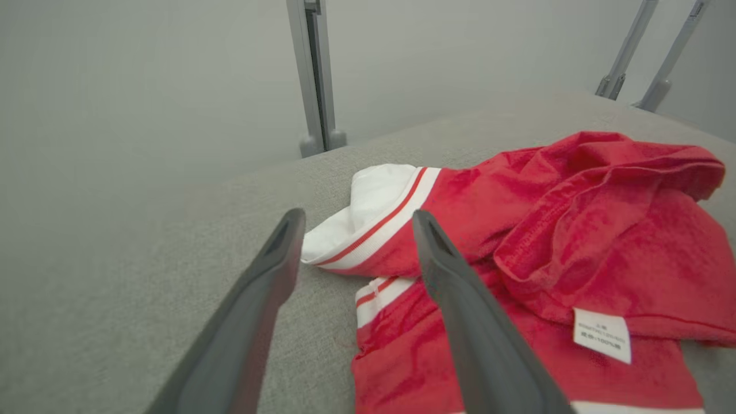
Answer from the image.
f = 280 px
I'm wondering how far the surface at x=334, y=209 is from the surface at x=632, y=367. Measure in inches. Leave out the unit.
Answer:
8.7
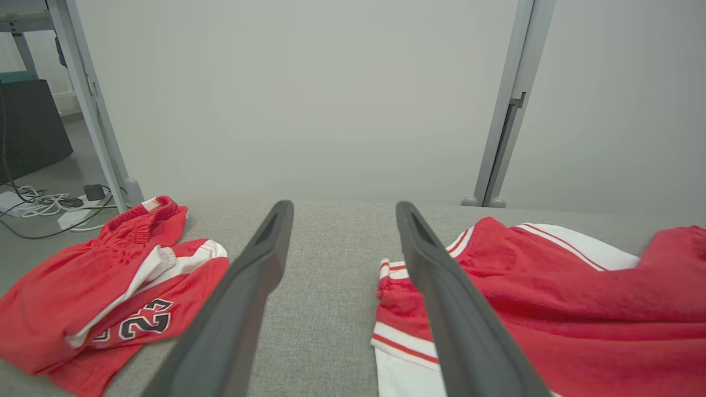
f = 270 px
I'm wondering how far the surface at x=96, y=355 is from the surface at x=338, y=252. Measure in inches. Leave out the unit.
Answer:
8.3
